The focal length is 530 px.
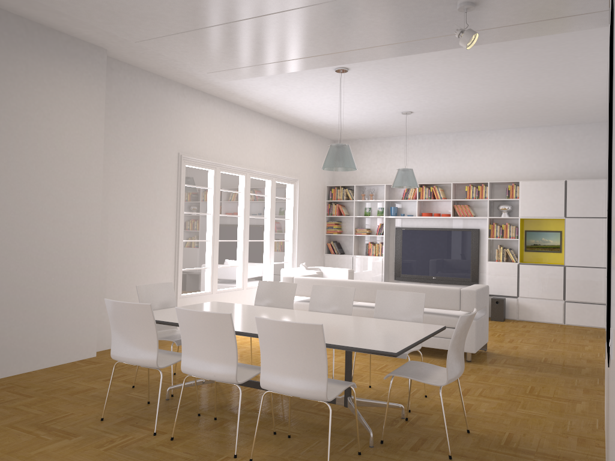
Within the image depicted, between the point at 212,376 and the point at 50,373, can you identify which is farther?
the point at 50,373

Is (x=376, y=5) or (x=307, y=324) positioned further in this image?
(x=376, y=5)

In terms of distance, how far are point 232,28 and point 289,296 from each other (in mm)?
2687

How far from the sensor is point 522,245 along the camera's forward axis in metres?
9.72

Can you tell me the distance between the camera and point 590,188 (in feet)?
29.4

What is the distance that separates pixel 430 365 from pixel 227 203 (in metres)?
5.15

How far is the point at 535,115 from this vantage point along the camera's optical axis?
8.84m

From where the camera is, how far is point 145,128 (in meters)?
6.86

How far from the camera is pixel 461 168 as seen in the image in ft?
34.1

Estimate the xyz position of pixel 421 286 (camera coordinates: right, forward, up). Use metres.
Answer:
(1.37, 6.43, -0.81)

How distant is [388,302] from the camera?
5030mm

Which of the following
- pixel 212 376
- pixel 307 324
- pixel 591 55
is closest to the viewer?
pixel 307 324

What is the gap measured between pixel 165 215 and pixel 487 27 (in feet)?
15.1

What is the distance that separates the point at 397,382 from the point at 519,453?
174 centimetres

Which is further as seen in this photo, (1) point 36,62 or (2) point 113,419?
(1) point 36,62

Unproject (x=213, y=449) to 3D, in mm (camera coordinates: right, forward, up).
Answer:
(-625, 3541, -1530)

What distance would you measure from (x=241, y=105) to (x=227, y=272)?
2.71 m

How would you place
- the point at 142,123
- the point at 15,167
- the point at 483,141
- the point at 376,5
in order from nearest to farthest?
the point at 376,5
the point at 15,167
the point at 142,123
the point at 483,141

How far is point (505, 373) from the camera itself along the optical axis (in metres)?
5.74

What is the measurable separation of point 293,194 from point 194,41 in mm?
5151

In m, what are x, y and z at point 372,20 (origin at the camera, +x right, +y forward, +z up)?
(0.57, 4.64, 1.74)

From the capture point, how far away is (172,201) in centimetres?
732

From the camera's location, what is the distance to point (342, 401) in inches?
162
